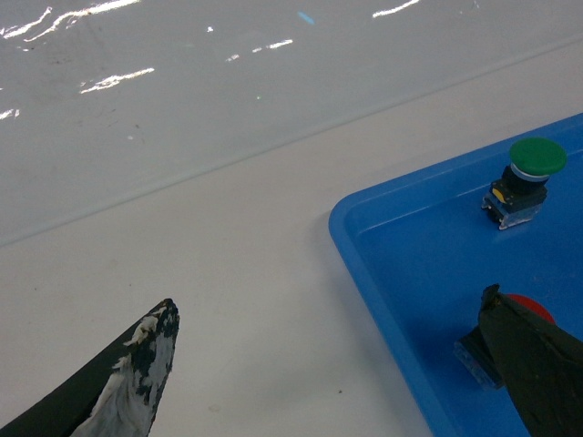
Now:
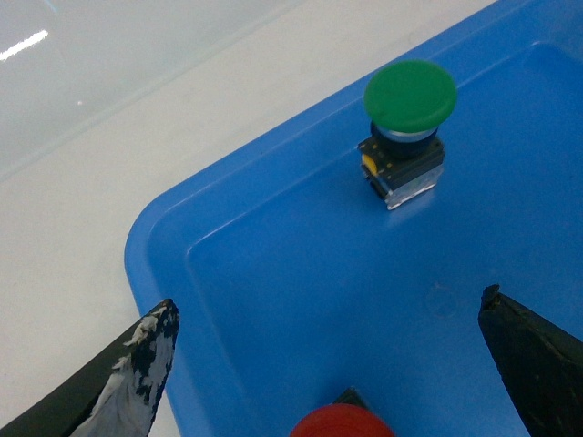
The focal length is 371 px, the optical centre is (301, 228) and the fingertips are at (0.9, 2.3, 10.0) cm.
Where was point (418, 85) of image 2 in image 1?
[543, 149]
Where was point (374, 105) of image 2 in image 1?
[518, 155]
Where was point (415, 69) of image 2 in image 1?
[541, 141]
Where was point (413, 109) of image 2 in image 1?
[540, 162]
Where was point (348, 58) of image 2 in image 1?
[464, 134]
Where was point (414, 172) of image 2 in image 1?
[525, 204]
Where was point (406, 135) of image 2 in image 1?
[532, 176]
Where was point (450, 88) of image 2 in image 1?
[563, 154]
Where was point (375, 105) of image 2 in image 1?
[518, 155]
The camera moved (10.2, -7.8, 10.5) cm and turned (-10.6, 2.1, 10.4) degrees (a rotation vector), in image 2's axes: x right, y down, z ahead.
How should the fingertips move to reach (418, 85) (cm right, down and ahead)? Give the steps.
In image 1: (543, 149)
Lens distortion: small
Corrected for the turn = (543, 149) rotated by (10.6, -2.1, -10.4) degrees = (515, 32)
Disparity in x = 515 - 418 = 97 px
Pixels from centre = 515 - 301 = 214 px
Depth = (focal length × move right - pixels from centre × move ahead) / disparity = (371 × 10.2 - 214 × 10.5) / 97 = (3784.2 - 2247) / 97 = 1537.2 / 97 = 15.8 cm
Right of the camera = (x - centre x) × depth / focal length = (418 - 301) × 15.8 / 371 = 5.0 cm
Down from the camera = (y - centre y) × depth / focal length = (85 - 228) × 15.8 / 371 = -6.1 cm
From the fingertips = (right, down, depth) - fingertips = (5.0, -6.1, 15.8) - (0.9, 2.3, 10.0) = (4.1, -8.4, 5.8) cm
Is that point where the fingertips would close? no
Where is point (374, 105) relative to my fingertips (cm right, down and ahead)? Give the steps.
In image 1: (518, 155)
Lens distortion: small
Corrected for the turn = (518, 155) rotated by (10.6, -2.1, -10.4) degrees = (490, 43)
Disparity in x = 490 - 374 = 116 px
Pixels from centre = 490 - 301 = 189 px
Depth = (focal length × move right - pixels from centre × move ahead) / disparity = (371 × 10.2 - 189 × 10.5) / 116 = (3784.2 - 1984.5) / 116 = 1799.7 / 116 = 15.5 cm
Right of the camera = (x - centre x) × depth / focal length = (374 - 301) × 15.5 / 371 = 3.0 cm
Down from the camera = (y - centre y) × depth / focal length = (105 - 228) × 15.5 / 371 = -5.1 cm
From the fingertips = (right, down, depth) - fingertips = (3.0, -5.1, 15.5) - (0.9, 2.3, 10.0) = (2.1, -7.4, 5.5) cm
Is that point where the fingertips would close? no
